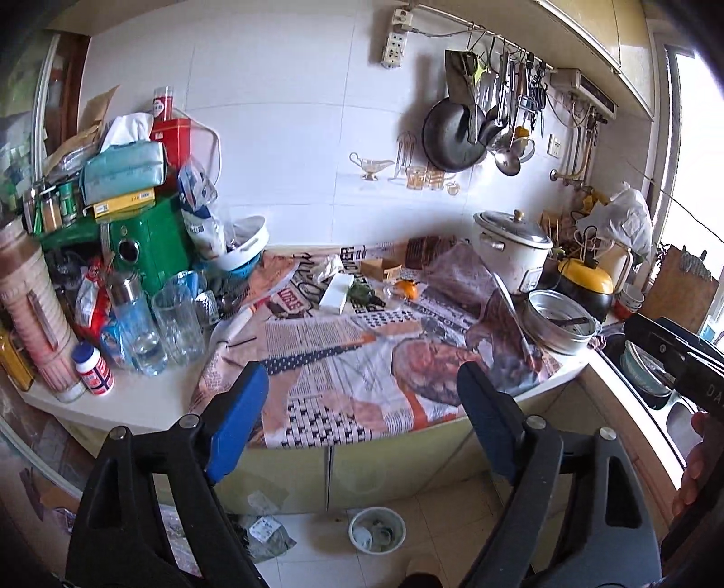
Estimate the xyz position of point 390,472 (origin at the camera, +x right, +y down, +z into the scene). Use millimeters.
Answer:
(69, 448, 583)

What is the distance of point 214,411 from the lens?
7.8cm

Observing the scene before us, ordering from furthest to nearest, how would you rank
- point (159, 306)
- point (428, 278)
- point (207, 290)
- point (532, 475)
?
point (428, 278) → point (207, 290) → point (159, 306) → point (532, 475)

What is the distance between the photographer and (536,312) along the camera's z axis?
59.7 cm

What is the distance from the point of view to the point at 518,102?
59.3cm

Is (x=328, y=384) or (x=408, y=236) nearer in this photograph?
(x=328, y=384)

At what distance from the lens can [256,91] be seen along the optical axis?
53.5cm

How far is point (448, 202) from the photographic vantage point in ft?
2.747

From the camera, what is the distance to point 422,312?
0.653 meters

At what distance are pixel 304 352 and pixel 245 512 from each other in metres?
0.712

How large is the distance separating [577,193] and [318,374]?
1.274 meters

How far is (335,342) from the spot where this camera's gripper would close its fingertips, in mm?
409

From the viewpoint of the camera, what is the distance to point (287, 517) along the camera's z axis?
0.736m

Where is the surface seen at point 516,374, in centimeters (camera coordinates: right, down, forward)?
(31.7, 17.0, 49.2)

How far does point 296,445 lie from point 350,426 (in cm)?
8.5

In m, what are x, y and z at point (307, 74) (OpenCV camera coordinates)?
(-0.142, -0.556, 0.543)

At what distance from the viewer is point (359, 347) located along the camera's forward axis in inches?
20.79

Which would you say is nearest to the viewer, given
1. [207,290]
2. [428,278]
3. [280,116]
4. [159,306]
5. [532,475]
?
[532,475]

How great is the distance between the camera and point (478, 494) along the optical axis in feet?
2.783

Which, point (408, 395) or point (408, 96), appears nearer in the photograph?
point (408, 395)

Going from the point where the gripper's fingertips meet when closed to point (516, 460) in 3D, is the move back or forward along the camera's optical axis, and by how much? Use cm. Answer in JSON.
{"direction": "back", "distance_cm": 7.0}

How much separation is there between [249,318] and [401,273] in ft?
1.466

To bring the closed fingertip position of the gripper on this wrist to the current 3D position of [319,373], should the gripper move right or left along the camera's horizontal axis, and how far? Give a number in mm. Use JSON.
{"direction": "left", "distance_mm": 73}

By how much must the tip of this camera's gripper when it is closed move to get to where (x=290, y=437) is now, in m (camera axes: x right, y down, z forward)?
(-0.103, 0.174, 0.221)

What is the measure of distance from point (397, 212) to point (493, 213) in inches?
11.53

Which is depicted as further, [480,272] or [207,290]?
[480,272]

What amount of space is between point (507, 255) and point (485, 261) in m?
0.070
